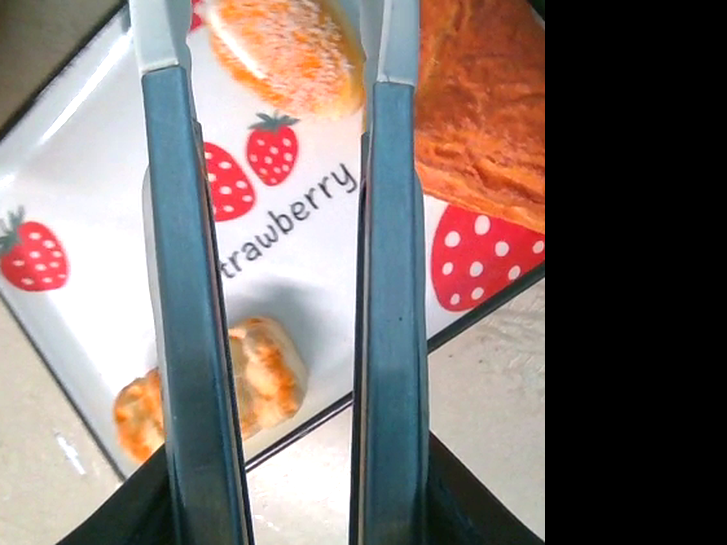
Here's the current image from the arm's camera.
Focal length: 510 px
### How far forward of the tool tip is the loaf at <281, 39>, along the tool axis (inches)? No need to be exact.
8 inches

